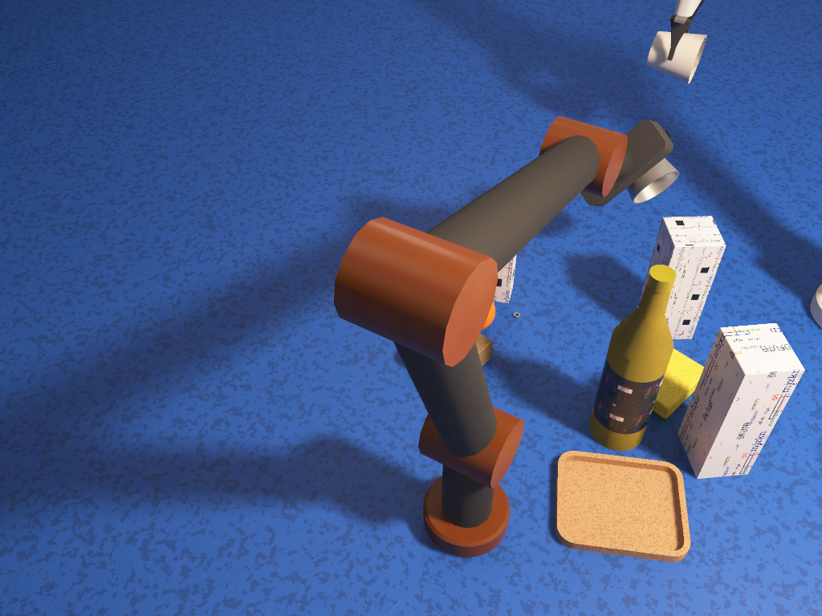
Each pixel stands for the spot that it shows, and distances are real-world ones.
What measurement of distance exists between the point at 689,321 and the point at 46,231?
1.152m

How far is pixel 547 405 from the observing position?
111.3 centimetres

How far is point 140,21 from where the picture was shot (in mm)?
2052

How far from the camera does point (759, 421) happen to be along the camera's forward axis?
3.077 feet

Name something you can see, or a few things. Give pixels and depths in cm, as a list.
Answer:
- box (692, 266): 109.3 cm

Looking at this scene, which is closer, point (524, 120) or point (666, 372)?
point (666, 372)

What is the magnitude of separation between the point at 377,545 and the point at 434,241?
1.808 ft

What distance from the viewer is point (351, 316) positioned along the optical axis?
21.63 inches

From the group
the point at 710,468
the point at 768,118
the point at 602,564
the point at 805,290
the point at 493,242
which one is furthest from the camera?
the point at 768,118

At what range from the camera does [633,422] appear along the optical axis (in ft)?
3.309

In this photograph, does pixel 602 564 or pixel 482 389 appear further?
pixel 602 564

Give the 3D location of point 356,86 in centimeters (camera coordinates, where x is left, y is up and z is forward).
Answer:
(12.8, 52.4, 178.7)

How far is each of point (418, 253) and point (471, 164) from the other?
1067mm

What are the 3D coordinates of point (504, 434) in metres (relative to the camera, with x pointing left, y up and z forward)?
(-0.100, -0.135, 0.807)

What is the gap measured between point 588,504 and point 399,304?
59.3 centimetres

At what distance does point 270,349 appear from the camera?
3.934ft

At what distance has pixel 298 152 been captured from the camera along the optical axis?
1.592 m

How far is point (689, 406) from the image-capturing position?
1025 mm
